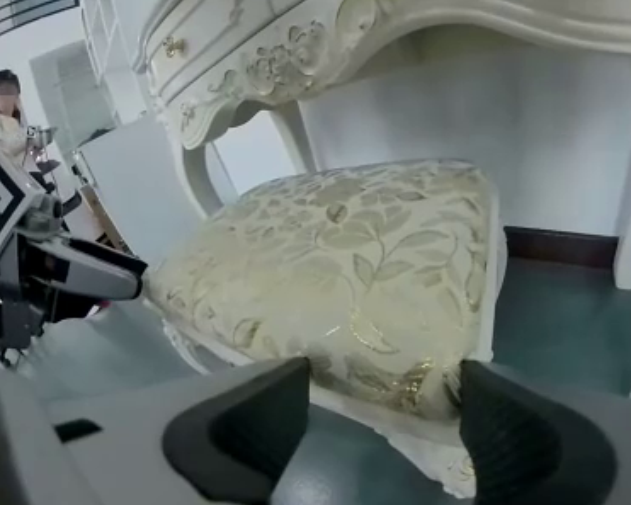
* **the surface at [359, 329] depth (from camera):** 0.102m
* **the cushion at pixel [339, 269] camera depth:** 0.122m
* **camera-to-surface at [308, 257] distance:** 0.134m
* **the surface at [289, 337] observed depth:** 0.114m
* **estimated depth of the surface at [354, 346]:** 0.099m
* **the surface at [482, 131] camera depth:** 0.451m
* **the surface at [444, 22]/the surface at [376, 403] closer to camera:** the surface at [376, 403]
